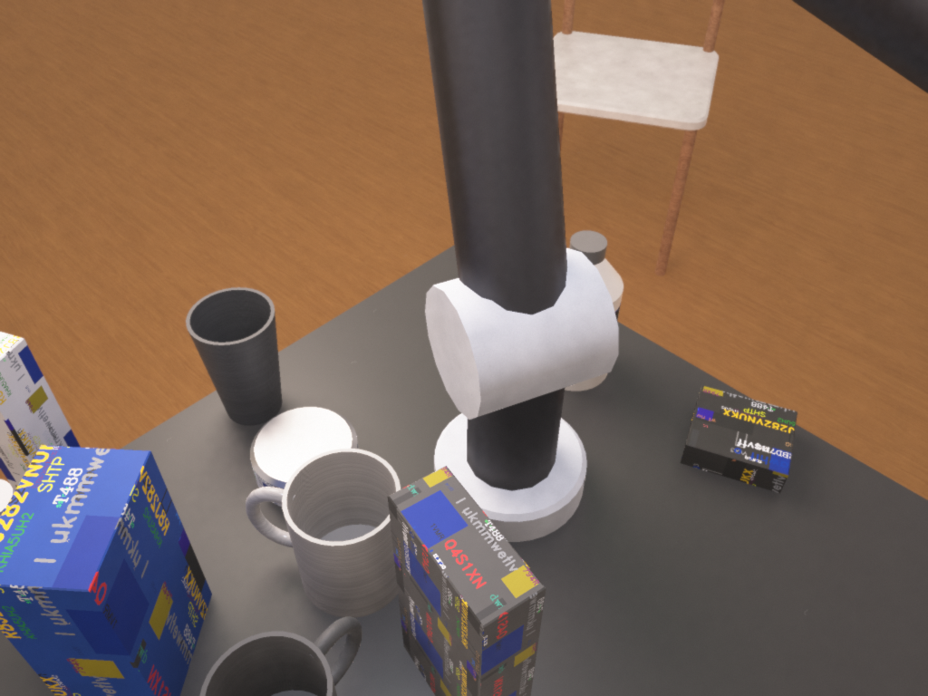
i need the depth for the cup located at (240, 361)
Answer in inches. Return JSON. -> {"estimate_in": 24.9}
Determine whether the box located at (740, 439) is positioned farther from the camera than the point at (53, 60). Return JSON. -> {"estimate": false}
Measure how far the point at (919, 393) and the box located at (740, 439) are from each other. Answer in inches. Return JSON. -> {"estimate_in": 57.4}
